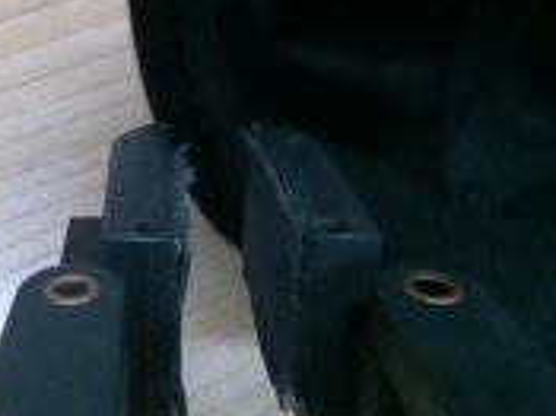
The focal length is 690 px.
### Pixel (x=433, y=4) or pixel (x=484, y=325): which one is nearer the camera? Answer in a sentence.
Between pixel (x=433, y=4) and pixel (x=484, y=325), the lens is nearest to pixel (x=484, y=325).

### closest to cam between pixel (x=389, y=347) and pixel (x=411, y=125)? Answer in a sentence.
Of pixel (x=389, y=347) and pixel (x=411, y=125), the shallower in depth is pixel (x=389, y=347).

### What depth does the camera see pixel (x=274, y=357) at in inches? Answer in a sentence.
Seen from the camera, pixel (x=274, y=357) lies at a depth of 3.5 inches.

